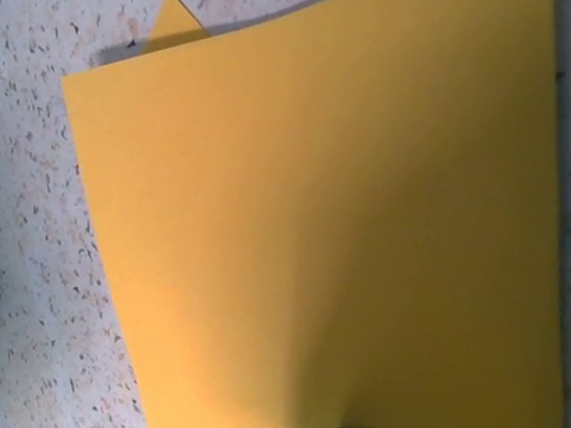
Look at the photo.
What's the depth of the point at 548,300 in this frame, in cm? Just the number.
6.3
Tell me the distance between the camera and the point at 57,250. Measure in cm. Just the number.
15.1
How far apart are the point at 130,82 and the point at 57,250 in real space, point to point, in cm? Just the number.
6.3
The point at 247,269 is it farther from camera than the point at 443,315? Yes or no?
yes
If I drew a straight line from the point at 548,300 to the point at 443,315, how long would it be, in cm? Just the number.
1.4
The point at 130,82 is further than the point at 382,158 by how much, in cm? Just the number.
3.6
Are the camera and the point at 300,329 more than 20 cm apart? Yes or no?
no
